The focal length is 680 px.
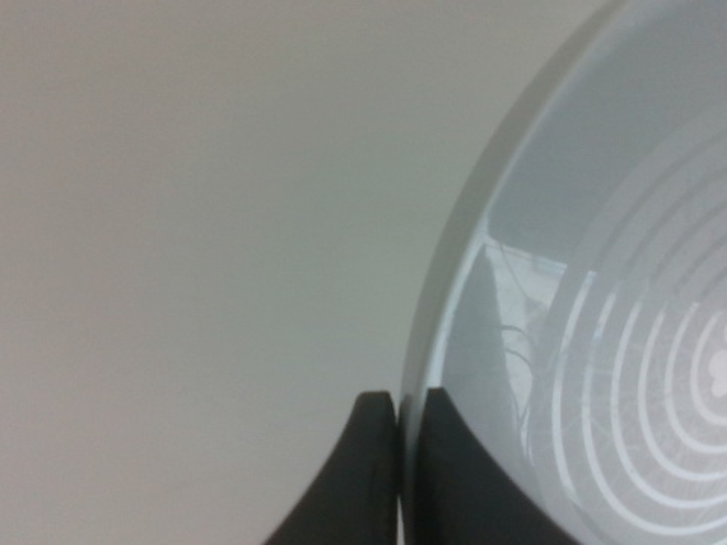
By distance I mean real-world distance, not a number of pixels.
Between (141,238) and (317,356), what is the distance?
0.074m

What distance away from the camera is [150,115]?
235mm

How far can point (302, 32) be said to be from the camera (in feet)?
0.767

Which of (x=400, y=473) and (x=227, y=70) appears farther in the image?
(x=227, y=70)

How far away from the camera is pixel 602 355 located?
0.127 metres

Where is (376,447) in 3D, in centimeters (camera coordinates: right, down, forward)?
(0.2, 2.4, 9.5)

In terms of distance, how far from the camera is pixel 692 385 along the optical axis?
0.136 meters

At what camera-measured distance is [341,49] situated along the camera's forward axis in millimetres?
235

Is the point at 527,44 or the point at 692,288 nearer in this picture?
the point at 692,288

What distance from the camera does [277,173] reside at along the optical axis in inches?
9.44

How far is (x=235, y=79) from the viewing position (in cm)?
23.5

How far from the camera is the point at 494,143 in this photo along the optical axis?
23.9cm

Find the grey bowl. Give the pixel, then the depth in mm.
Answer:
(659, 305), 128 mm

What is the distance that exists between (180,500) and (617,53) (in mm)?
215

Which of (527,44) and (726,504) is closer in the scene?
(726,504)

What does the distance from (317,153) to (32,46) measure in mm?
98

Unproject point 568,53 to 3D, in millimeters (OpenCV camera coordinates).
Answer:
(64, -69, 214)

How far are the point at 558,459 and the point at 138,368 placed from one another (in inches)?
6.46
